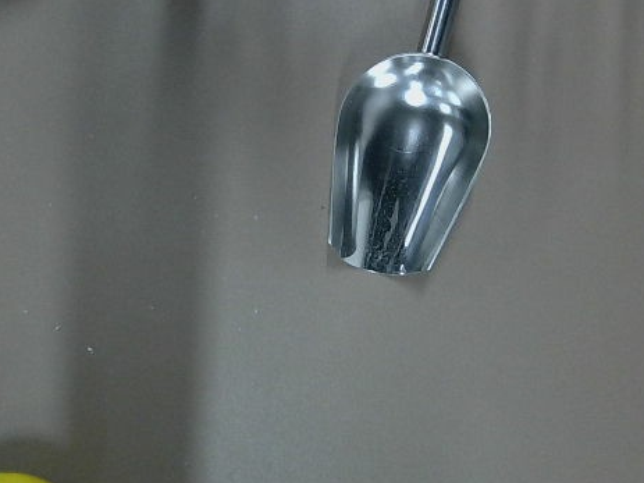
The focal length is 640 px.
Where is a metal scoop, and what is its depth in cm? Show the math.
Position in the image: (413, 117)
Opposite edges: (369, 70), (489, 116)
Span in the image = sqrt((489 - 369)^2 + (116 - 70)^2) = 129 px
True span: about 8.3 cm
Distance = focal length * true span / span in the image = 640 * 8.3 / 129 = 41.2 cm
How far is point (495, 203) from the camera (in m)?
0.451
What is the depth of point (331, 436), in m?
0.439
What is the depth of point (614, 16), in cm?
45.9
